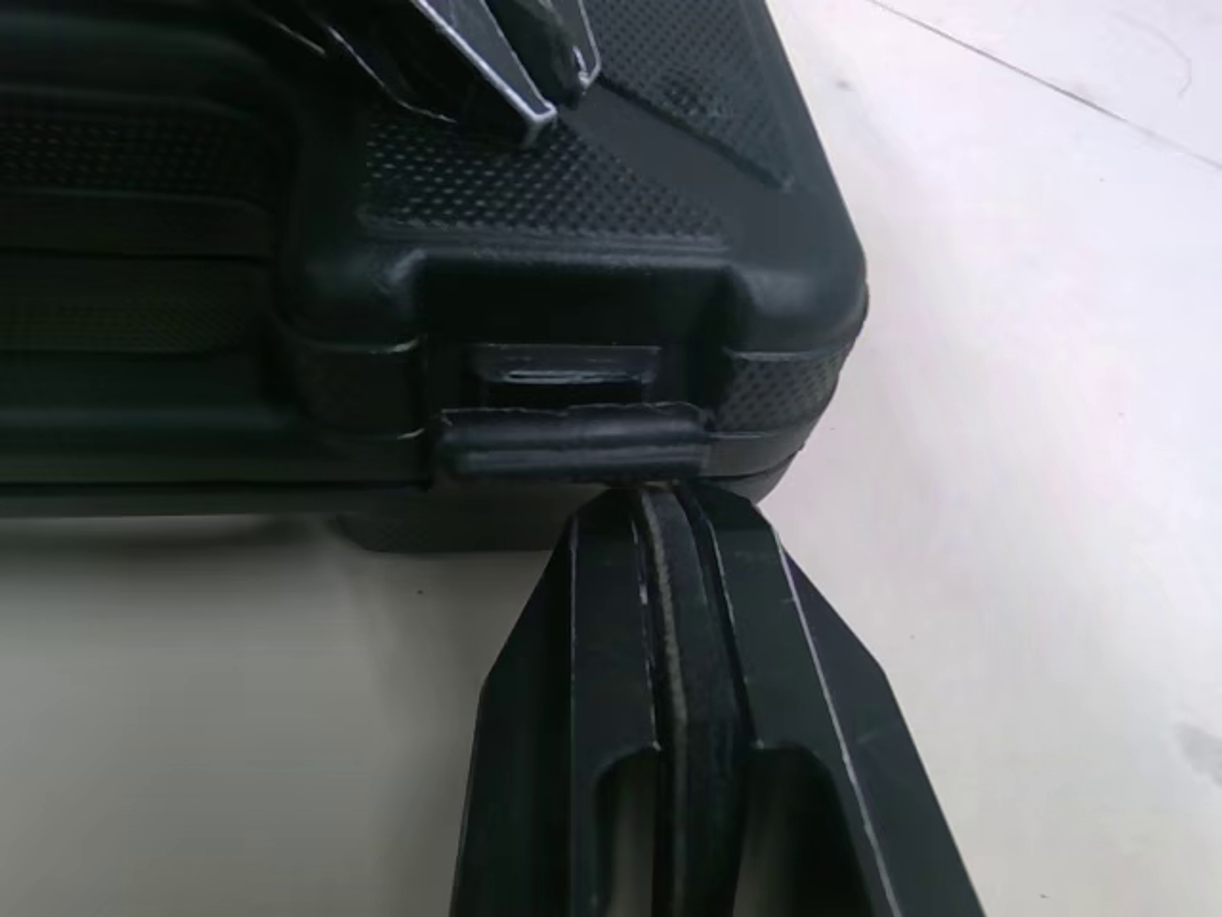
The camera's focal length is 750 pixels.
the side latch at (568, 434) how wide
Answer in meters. Approximately 0.014 meters
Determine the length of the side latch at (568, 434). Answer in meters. Approximately 0.028 meters
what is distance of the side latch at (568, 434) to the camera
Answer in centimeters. Approximately 7.7 centimeters
